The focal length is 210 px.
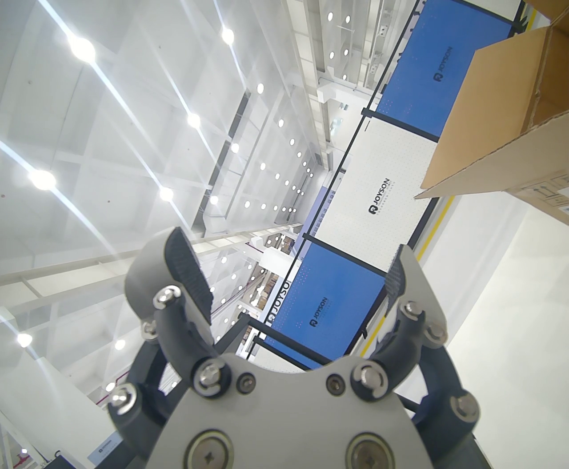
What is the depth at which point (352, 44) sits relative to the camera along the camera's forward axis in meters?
8.848

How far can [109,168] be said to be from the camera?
5321 millimetres

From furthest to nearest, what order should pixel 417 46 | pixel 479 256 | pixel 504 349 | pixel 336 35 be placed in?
1. pixel 336 35
2. pixel 417 46
3. pixel 479 256
4. pixel 504 349

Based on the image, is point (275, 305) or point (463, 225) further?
point (275, 305)

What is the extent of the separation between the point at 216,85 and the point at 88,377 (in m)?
11.128

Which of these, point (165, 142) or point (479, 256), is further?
point (165, 142)

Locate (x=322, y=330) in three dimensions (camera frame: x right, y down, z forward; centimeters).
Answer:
(37.0, 111.4, 246.3)

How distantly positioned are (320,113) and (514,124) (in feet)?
41.870

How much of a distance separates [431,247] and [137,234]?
8302 millimetres

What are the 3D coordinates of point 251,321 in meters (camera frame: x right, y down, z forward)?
(-0.113, 0.251, 0.609)

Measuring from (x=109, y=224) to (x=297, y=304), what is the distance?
657.4 cm

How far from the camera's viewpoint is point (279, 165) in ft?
41.210

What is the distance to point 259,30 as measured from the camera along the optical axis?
7202 millimetres

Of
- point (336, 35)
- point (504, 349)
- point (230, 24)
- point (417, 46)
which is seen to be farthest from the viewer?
point (336, 35)

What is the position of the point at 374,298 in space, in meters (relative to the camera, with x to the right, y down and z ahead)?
(0.922, 0.705, 2.332)

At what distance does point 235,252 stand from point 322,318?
9.560 metres

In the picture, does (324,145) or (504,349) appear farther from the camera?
(324,145)

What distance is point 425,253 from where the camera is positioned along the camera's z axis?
6.694ft

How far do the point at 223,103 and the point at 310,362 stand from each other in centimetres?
866.0

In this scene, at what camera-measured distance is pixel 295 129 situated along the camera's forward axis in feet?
39.008

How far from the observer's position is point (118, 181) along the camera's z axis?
224.89 inches

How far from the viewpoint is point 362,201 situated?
2275 millimetres

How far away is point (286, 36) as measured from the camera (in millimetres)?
8238
